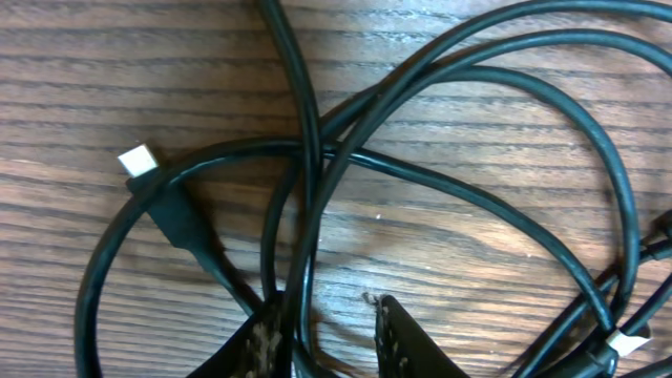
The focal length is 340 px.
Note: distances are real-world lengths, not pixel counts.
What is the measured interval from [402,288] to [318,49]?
0.262 ft

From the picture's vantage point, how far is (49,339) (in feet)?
0.372

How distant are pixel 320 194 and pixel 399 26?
49 mm

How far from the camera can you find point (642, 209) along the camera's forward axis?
0.368 feet

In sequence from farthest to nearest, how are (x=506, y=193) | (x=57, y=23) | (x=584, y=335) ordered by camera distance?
(x=584, y=335), (x=506, y=193), (x=57, y=23)

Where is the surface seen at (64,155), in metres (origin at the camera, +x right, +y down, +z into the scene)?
(-0.075, -0.009, 0.093)

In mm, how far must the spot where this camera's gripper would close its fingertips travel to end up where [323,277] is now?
18

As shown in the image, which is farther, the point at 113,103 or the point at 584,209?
the point at 584,209

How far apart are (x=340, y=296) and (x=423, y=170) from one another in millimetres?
51

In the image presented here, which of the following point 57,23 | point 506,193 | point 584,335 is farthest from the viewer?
point 584,335

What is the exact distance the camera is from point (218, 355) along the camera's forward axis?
60 mm

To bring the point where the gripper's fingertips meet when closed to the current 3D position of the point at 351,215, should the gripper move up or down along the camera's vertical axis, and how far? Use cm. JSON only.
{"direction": "up", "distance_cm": 2.6}

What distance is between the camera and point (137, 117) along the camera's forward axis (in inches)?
3.58

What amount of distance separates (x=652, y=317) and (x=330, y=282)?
4.93 inches

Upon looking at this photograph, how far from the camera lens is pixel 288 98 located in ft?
0.301

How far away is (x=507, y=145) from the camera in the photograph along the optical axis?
0.101m

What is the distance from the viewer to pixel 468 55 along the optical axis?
0.090 m

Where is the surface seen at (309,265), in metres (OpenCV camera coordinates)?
(-0.009, 0.023, 0.105)

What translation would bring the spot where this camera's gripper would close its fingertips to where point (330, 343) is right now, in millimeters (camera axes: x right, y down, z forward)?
(-1, 22, 27)

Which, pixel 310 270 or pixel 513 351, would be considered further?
pixel 513 351

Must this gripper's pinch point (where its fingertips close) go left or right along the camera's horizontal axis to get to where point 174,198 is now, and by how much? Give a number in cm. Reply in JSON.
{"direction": "left", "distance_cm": 4.4}

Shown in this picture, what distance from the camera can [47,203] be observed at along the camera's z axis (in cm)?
9.7

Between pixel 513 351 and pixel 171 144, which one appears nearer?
pixel 171 144

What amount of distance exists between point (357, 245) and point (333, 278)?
15 millimetres

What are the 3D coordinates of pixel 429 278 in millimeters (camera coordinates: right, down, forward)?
(32, 30, 116)

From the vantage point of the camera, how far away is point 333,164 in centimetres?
9.4

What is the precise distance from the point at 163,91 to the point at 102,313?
0.077 metres
